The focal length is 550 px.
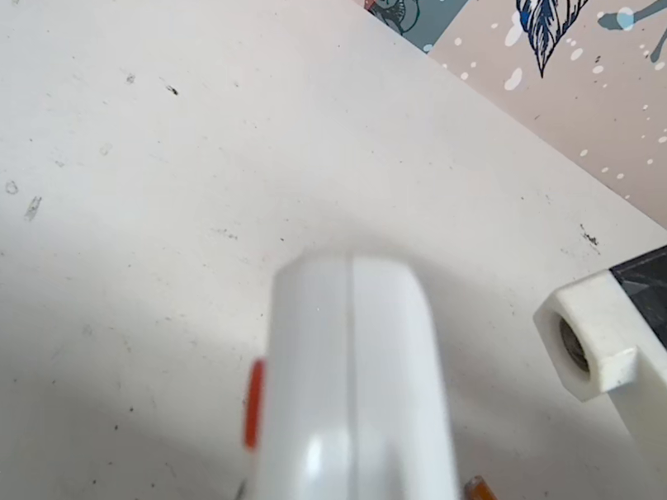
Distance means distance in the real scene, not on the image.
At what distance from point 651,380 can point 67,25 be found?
0.936ft

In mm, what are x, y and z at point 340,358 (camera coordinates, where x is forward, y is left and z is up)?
(70, -1, -12)

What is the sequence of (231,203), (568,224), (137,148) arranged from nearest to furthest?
1. (137,148)
2. (231,203)
3. (568,224)

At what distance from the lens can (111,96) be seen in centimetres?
26.4

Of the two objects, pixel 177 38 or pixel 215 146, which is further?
pixel 177 38

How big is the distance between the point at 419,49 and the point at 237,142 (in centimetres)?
37.4

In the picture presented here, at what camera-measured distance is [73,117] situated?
0.24m

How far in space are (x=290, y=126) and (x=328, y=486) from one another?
301 millimetres

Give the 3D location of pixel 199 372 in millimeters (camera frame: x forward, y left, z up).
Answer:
(222, 52, -43)

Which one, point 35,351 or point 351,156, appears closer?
point 35,351

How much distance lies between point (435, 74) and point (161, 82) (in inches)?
13.50

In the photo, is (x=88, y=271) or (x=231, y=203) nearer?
(x=88, y=271)

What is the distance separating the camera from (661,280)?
7.09 inches

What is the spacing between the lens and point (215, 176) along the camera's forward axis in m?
0.28

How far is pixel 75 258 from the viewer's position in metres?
0.21

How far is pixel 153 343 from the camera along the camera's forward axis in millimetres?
216

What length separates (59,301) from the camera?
0.20 m

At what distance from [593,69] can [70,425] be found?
662mm

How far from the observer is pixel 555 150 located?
730 mm

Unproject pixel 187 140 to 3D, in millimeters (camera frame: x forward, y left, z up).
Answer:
(282, 76, 54)

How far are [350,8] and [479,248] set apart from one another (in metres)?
0.25

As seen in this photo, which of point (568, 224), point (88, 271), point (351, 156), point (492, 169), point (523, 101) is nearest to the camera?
point (88, 271)

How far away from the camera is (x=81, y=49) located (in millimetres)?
266
